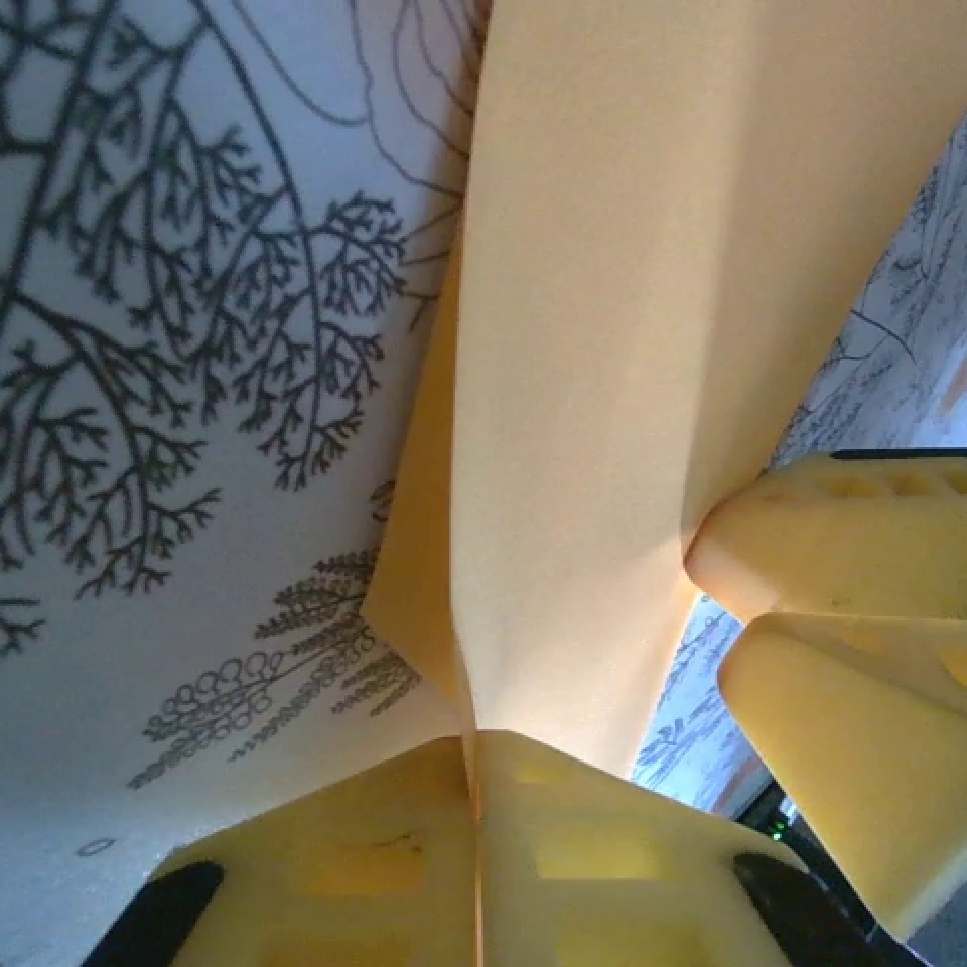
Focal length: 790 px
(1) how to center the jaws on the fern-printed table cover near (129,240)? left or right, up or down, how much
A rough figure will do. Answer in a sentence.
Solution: To aim the arm at the fern-printed table cover near (129,240), jog it 2 cm to the left and 6 cm up.
